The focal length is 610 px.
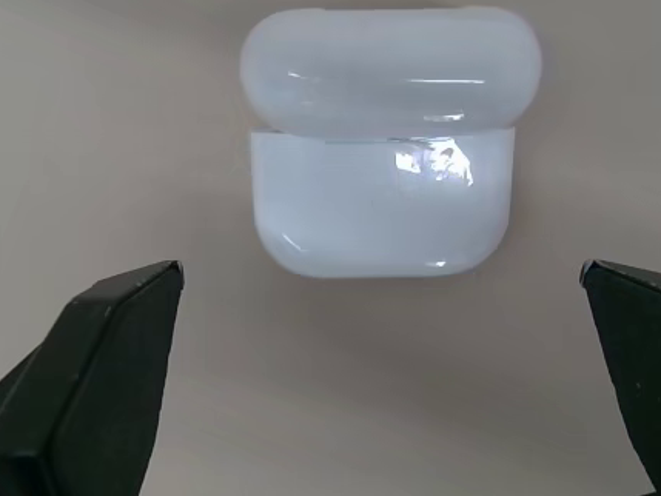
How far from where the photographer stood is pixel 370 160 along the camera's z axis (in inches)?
4.57

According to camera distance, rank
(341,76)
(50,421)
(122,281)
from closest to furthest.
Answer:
(50,421)
(122,281)
(341,76)

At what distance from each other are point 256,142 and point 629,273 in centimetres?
7.0

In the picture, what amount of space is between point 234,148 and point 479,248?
52 millimetres

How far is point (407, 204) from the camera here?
0.119 meters

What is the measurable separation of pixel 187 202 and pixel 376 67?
0.151ft

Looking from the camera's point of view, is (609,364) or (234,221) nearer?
(609,364)

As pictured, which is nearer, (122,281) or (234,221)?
(122,281)

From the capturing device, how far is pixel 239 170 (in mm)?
121

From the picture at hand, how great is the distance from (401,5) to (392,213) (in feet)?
0.128

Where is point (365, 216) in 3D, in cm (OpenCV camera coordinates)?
(0.7, -0.6, 11.9)

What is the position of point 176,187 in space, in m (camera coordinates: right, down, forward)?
(-0.031, -0.012, 0.122)

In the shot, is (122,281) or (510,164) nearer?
(122,281)

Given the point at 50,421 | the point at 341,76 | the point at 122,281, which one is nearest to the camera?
the point at 50,421

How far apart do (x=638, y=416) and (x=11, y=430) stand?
7.8 cm

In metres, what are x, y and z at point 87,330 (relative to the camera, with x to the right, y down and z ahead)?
(-0.028, 0.010, 0.070)

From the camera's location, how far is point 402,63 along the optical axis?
0.108 metres

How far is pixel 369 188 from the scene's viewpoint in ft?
0.385

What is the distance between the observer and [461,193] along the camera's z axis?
118 millimetres

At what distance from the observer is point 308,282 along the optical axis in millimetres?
125

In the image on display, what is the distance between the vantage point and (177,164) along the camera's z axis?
12.1cm

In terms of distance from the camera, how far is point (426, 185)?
0.384 feet
